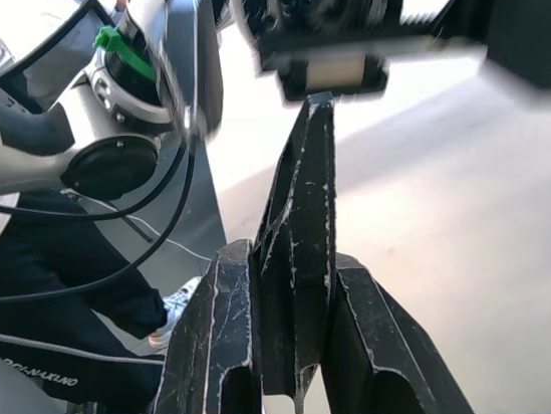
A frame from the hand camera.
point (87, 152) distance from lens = 10.1 inches
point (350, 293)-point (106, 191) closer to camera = point (350, 293)
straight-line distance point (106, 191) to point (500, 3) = 10.6 inches
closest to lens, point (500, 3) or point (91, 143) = point (500, 3)
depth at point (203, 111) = 4.0 inches
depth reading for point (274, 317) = 3.0 inches
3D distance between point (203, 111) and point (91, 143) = 7.2 inches
